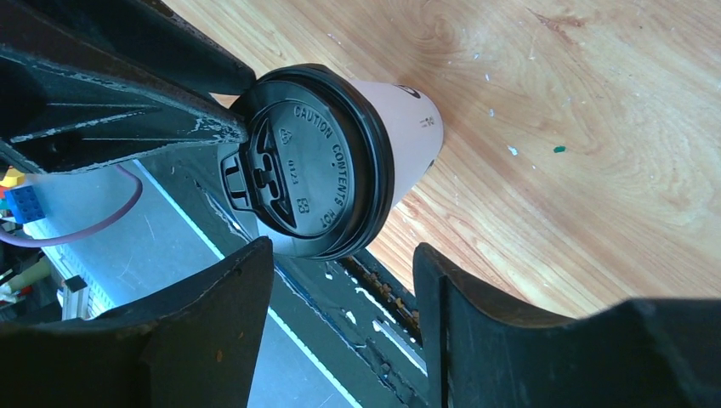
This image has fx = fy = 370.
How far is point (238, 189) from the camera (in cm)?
17.5
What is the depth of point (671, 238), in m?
0.194
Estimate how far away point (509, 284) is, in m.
0.250
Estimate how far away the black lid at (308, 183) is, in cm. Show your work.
Actual size ≈ 8.1 cm
Endpoints: (296, 65), (316, 257)
Apparent size = √((316 − 296)² + (257 − 65)²) = 193 px
Distance from the camera = focal length × actual size ÷ apparent size = 370 × 8.1 ÷ 193 = 15.5 cm
